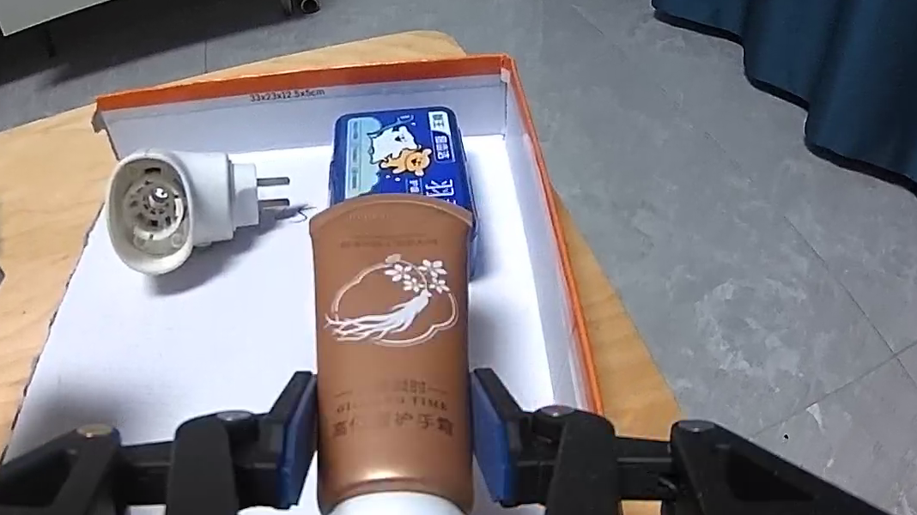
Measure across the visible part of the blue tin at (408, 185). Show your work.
Actual size ≈ 6.1 cm
Opposite edges: (330, 185), (470, 185)
Size in pixels = 470 - 330 = 140 px
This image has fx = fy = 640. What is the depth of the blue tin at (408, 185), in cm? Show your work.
Distance = focal length · actual size / size in pixels = 640 · 6.1 / 140 = 27.9 cm
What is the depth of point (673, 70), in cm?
110.3
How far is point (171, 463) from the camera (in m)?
0.080
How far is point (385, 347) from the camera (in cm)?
13.8
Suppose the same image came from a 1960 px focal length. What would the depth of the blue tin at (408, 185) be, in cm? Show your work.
Distance = focal length · actual size / size in pixels = 1960 · 6.1 / 140 = 85.4 cm
